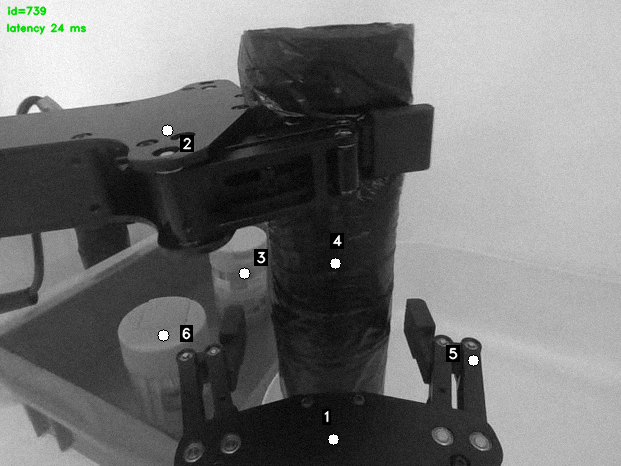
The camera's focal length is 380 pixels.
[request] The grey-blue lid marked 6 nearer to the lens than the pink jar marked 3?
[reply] yes
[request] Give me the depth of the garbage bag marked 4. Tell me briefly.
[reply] Looks like 12.4 cm.
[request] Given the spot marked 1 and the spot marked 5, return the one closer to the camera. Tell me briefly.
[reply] Pretty sure it's the spot marked 1.
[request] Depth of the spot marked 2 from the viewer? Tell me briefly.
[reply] 11.3 cm or so.
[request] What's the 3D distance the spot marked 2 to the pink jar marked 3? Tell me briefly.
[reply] Just about 20.9 cm.
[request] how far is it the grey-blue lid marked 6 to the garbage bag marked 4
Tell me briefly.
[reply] I get 13.7 cm.
